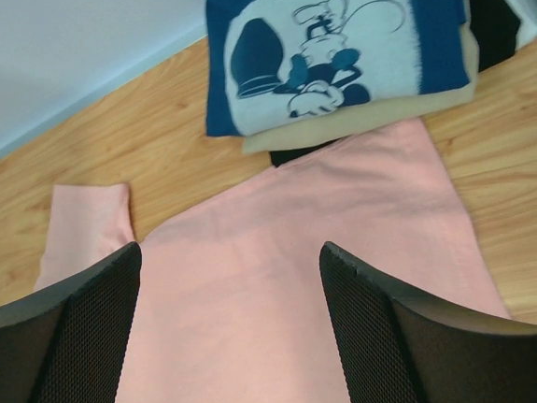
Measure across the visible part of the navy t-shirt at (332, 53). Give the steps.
Real size ≈ 23.6 cm
Edge pixels: (210, 58), (461, 48)
Apparent size = √((461 − 210)² + (58 − 48)²) = 251 px
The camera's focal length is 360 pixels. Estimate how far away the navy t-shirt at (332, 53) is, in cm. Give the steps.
Depth = focal length × real size / apparent size = 360 × 23.6 / 251 = 33.8 cm
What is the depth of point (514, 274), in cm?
32.3
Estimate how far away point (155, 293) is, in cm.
49.7
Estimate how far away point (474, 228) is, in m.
0.342
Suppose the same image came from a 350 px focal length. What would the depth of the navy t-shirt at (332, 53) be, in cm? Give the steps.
Depth = focal length × real size / apparent size = 350 × 23.6 / 251 = 32.9 cm
